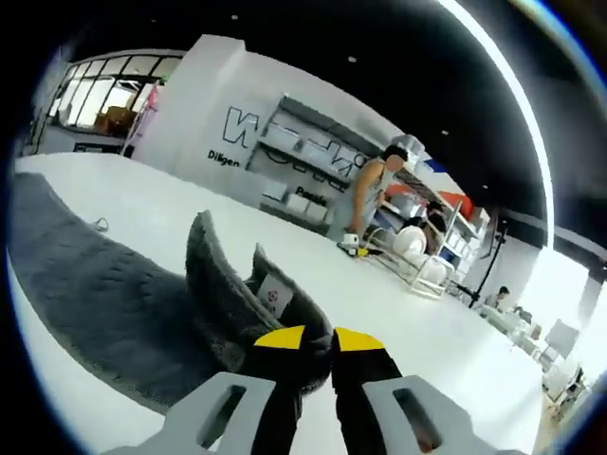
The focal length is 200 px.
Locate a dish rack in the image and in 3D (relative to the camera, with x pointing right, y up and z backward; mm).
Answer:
[405, 263], at (395, -118, -808)

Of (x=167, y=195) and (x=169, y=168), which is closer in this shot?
(x=167, y=195)

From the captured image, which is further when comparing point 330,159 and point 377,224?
point 377,224

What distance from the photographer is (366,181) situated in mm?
1697

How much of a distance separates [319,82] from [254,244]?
282.4 cm

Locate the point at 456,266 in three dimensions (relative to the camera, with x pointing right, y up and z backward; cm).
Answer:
(299.9, -63.1, -345.1)

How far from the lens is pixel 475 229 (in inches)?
132.02

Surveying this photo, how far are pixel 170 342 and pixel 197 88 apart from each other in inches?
117.47

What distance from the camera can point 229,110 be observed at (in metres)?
2.068

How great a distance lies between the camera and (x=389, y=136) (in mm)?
2743

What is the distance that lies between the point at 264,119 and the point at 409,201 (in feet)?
7.326

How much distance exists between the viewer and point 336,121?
6.567 feet

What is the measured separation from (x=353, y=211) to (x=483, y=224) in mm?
3791

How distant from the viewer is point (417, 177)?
96.38 inches

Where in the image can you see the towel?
(229, 294)

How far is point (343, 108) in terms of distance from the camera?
244.1cm

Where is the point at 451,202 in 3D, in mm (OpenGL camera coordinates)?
(2928, 738, -3526)

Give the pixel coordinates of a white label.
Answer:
[275,296]

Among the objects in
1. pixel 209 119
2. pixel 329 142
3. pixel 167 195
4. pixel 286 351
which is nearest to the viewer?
pixel 286 351

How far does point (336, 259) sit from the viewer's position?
71.9 centimetres
